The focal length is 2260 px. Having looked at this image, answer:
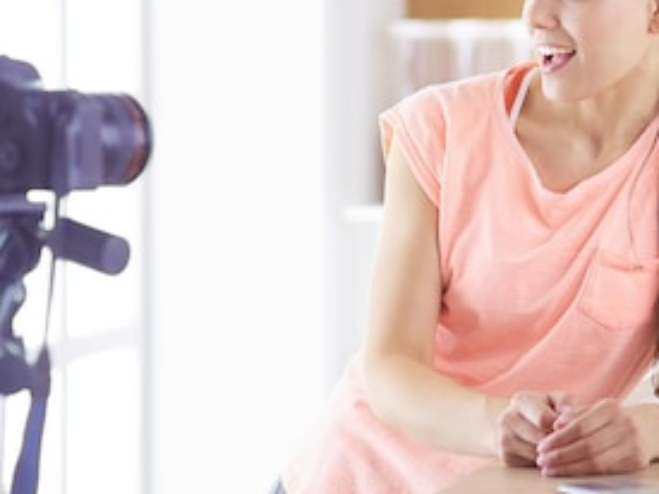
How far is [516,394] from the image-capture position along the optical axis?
2.32 meters

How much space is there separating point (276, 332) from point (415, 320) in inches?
67.0

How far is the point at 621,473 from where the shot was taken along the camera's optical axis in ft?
7.13

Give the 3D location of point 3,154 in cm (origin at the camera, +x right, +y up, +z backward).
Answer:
(-25, 7, -177)

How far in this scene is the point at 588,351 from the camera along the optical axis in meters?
2.54

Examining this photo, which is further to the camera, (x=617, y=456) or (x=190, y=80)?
(x=190, y=80)

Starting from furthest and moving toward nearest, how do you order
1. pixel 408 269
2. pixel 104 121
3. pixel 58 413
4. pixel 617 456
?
pixel 58 413 > pixel 408 269 > pixel 617 456 > pixel 104 121

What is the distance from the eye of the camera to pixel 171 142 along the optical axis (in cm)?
426

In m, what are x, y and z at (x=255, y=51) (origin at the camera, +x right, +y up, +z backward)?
(-0.14, 0.36, -4.21)

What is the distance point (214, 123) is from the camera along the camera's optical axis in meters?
4.23

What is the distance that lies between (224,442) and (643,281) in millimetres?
1844

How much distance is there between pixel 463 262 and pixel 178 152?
173cm

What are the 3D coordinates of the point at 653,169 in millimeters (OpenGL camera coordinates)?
(368, 89, -2573)

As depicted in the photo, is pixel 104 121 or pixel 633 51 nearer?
pixel 104 121

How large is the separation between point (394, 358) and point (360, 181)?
188 cm

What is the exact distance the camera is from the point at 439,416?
242cm

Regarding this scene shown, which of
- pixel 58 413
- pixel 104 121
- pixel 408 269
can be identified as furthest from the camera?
pixel 58 413

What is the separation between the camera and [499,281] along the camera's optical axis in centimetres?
256

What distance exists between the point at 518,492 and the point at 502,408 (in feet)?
0.96

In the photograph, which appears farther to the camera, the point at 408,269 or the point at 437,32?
the point at 437,32

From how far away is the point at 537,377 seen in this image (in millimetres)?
2543

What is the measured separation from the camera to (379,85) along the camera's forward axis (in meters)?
4.42

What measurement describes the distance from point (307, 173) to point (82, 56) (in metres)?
0.48
